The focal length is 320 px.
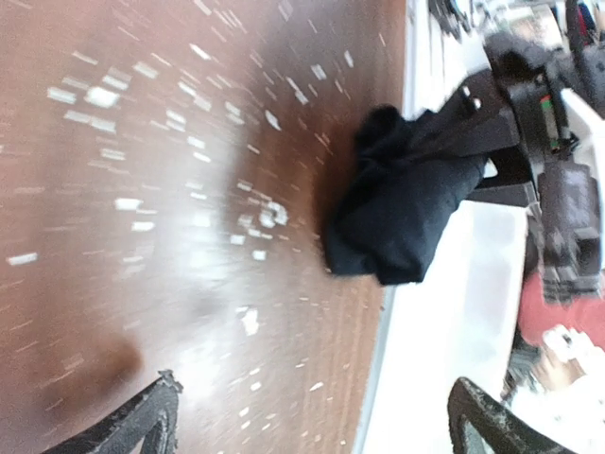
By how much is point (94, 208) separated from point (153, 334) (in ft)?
0.164

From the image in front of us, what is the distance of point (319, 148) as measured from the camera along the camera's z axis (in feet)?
0.517

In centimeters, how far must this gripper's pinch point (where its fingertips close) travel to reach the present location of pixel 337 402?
10.0

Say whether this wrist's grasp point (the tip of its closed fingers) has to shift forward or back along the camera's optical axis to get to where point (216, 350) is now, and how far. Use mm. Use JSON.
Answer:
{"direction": "forward", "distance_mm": 29}

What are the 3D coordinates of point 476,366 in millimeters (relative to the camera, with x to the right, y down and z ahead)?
(243, 192, 399)

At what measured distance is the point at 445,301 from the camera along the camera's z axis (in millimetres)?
278

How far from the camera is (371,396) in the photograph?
0.221 metres

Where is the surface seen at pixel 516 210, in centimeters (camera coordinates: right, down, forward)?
(39.5, -4.9, 52.5)

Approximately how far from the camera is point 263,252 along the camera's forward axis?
5.41 inches

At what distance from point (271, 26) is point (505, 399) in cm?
88.4

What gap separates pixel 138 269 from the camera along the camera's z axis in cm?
10.0

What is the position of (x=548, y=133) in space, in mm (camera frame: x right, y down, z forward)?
(113, -49, 118)

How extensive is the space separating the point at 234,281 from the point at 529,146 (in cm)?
15.0

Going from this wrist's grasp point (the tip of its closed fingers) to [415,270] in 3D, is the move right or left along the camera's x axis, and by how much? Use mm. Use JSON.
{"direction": "right", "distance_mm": 49}

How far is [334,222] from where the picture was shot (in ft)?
0.531

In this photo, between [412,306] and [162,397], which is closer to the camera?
[162,397]

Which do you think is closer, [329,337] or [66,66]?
[66,66]

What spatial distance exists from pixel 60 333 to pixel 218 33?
5.13 inches

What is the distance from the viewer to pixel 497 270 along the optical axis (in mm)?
429

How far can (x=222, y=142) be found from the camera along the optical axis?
120mm

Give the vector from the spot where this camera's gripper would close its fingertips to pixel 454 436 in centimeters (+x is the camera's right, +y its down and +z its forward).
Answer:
(4.6, 1.4, -1.0)

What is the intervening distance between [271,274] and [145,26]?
118mm

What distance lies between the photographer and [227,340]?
0.126m

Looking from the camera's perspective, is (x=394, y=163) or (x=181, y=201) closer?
(x=181, y=201)

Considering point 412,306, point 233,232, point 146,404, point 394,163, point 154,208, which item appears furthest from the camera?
point 412,306

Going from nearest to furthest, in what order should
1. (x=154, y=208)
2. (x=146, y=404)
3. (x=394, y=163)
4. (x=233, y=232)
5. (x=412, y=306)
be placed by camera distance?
(x=146, y=404) → (x=154, y=208) → (x=233, y=232) → (x=394, y=163) → (x=412, y=306)

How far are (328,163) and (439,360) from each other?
23.4 cm
